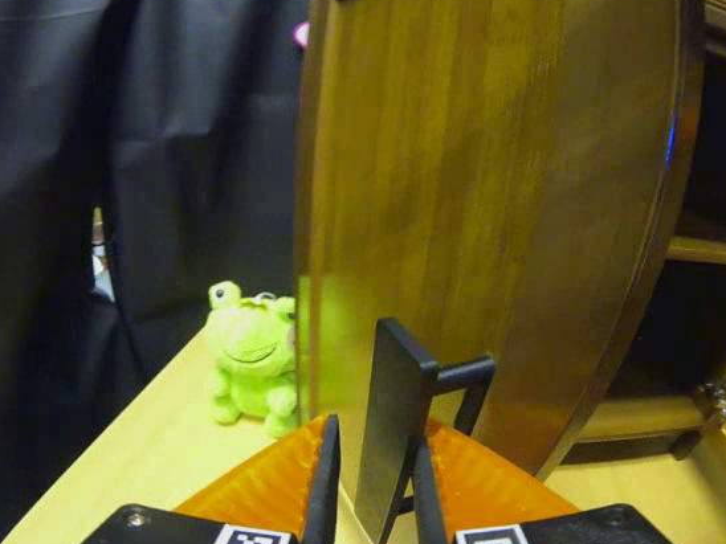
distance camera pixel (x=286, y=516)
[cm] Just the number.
8.1
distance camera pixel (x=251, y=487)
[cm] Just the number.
9.2
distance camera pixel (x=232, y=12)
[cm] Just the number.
52.7
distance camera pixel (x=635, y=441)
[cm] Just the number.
49.3
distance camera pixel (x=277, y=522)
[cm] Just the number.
7.9
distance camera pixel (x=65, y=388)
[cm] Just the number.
57.7
